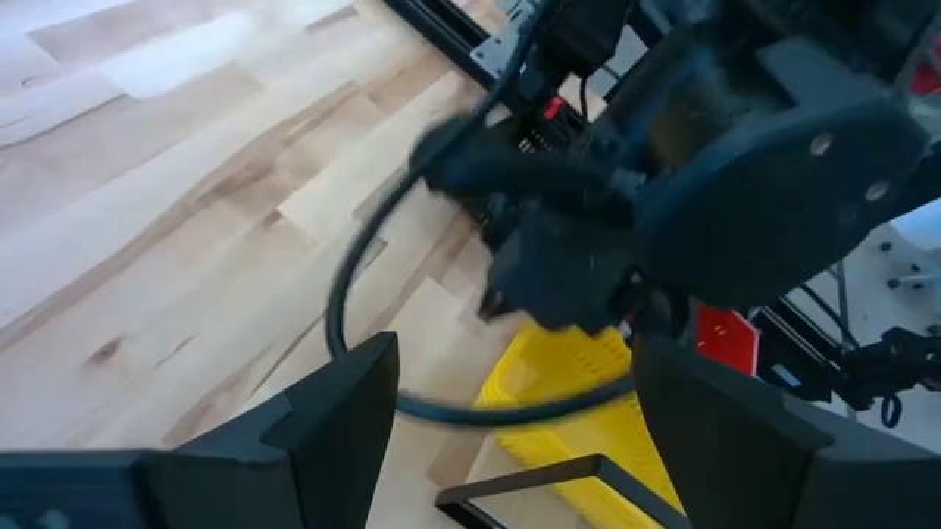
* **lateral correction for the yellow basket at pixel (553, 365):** right
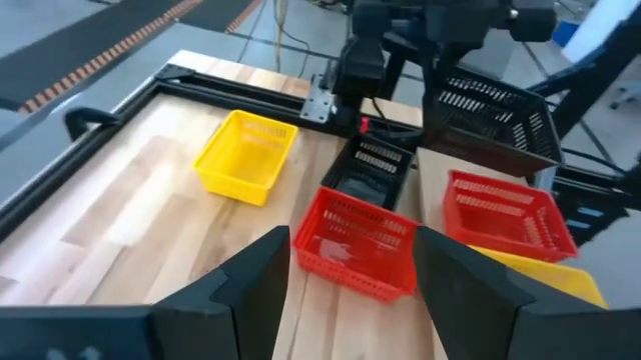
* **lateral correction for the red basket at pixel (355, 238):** right
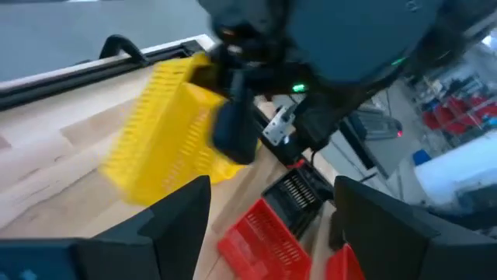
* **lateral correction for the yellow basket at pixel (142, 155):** left
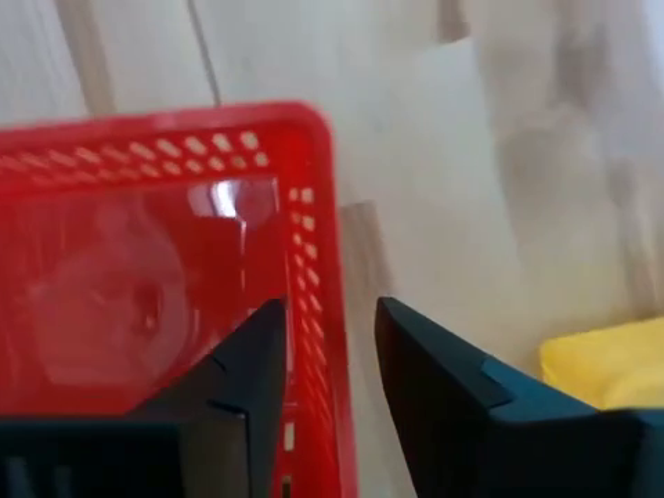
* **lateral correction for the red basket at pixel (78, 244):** left
